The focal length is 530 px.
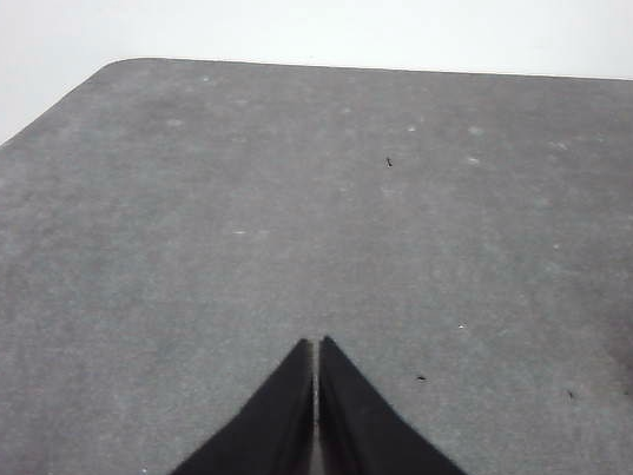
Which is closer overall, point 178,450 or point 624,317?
point 178,450

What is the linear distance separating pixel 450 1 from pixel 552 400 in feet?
1.790

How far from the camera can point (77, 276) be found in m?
0.328

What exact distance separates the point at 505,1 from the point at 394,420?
691 millimetres

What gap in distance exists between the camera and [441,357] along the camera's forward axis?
0.281 metres

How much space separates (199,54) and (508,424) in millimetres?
608

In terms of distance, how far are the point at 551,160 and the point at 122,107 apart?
43.0 centimetres

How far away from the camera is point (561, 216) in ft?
1.334

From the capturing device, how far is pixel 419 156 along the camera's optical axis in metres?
0.487

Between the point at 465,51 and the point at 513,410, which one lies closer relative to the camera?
the point at 513,410

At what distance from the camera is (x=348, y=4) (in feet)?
2.173

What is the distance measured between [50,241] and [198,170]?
134 millimetres

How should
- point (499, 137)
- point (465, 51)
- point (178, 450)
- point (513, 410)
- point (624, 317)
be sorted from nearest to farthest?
point (178, 450) < point (513, 410) < point (624, 317) < point (499, 137) < point (465, 51)

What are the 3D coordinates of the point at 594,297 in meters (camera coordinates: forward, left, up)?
(0.327, -0.169, -0.036)

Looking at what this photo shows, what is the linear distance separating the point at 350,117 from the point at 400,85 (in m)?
0.129

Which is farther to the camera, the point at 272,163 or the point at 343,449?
the point at 272,163

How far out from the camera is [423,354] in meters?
0.283

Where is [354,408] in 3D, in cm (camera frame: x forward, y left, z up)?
(8.9, -0.6, -2.8)

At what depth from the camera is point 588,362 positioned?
283mm

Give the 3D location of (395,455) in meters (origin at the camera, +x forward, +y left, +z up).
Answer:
(0.076, -0.011, -0.031)

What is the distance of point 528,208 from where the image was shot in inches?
16.35

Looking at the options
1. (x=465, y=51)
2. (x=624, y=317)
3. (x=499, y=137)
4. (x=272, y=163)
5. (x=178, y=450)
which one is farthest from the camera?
(x=465, y=51)

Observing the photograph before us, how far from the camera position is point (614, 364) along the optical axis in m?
0.283
